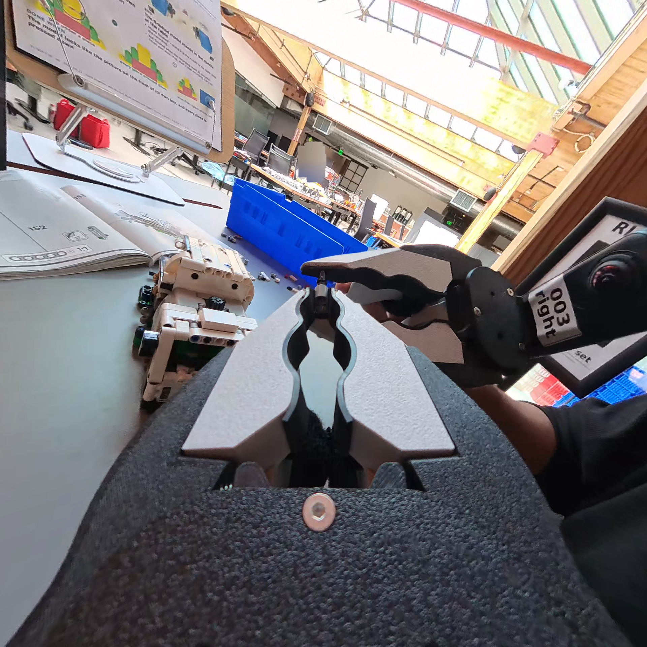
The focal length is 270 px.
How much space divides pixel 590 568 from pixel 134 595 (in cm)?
32.1

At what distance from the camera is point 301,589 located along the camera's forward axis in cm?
4.1

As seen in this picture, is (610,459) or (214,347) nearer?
(214,347)

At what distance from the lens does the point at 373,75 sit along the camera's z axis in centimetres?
480.7

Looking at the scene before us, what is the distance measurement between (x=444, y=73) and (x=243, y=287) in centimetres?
614.4

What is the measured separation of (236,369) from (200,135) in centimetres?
60.2

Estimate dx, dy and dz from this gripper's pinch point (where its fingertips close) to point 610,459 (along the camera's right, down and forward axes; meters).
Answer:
(0.265, 0.140, 0.098)

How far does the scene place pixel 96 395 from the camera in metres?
0.181

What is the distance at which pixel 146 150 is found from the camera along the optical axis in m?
4.161

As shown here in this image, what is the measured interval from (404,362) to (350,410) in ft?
0.092

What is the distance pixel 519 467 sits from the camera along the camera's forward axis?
0.199 feet

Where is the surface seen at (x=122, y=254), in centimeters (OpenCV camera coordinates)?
(-21.7, -7.4, 29.2)

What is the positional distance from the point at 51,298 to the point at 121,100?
35.5 centimetres

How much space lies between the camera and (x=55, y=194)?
0.314 metres

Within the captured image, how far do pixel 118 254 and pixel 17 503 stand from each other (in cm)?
24.0

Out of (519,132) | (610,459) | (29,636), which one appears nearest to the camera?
(29,636)

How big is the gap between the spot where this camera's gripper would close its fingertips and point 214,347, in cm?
10.2

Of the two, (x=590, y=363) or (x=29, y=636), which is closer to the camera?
(x=29, y=636)

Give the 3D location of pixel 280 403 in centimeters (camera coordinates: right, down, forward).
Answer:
(-1.2, 2.2, 7.5)

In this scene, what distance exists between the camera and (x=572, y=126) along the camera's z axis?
157.50 inches

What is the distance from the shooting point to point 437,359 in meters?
0.157

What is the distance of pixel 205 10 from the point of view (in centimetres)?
49.8

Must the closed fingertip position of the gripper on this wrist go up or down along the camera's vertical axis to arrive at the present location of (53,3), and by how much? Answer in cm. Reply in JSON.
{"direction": "up", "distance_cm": 38.9}

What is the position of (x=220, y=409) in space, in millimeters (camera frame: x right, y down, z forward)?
(-28, 23, 74)

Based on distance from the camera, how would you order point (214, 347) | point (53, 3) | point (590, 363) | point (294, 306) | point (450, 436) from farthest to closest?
1. point (590, 363)
2. point (53, 3)
3. point (214, 347)
4. point (294, 306)
5. point (450, 436)

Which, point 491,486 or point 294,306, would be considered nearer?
point 491,486

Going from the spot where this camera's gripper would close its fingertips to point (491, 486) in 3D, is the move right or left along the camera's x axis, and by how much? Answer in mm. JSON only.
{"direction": "right", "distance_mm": 35}
